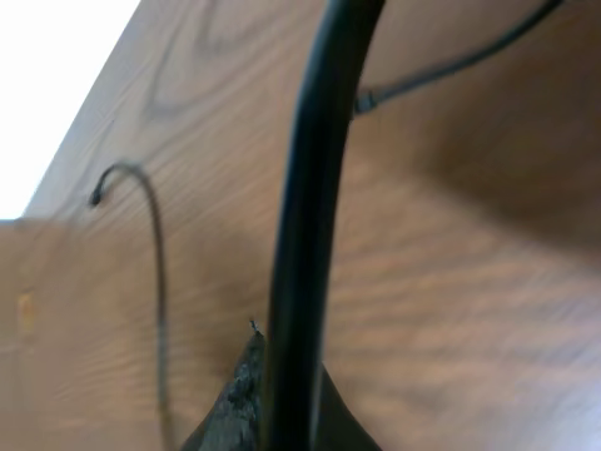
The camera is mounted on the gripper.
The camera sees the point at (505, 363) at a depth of 6.2 inches.
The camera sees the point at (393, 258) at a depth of 7.4 inches.
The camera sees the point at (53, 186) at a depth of 21.4 inches.
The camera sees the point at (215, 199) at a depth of 11.1 inches.
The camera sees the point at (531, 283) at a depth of 6.0 inches.
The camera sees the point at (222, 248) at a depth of 10.9 inches.
